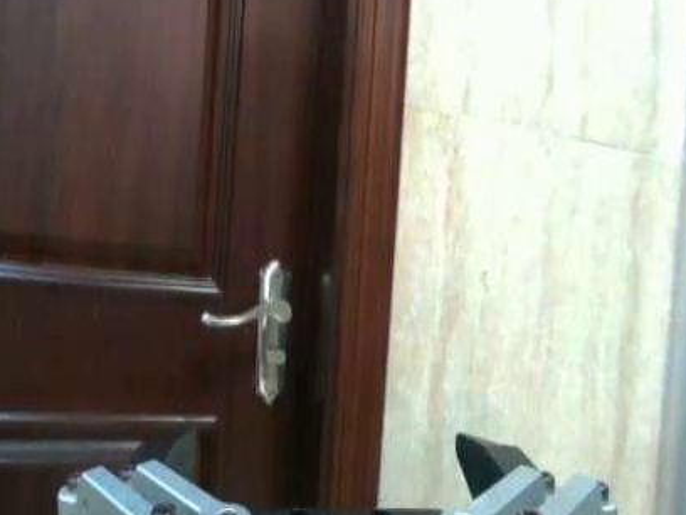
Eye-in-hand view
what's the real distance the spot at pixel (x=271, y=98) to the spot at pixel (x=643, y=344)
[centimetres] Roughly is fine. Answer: Close to 63 centimetres.
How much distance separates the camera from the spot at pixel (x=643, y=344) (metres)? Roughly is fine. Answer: The camera is 0.88 metres from the spot at pixel (x=643, y=344).
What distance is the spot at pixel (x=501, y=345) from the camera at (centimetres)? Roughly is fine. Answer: About 78 centimetres from the camera.
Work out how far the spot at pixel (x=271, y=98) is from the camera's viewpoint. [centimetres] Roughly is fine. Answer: Roughly 75 centimetres.
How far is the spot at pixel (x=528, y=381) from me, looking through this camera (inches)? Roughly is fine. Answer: Around 31 inches.
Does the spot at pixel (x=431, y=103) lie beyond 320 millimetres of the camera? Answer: yep
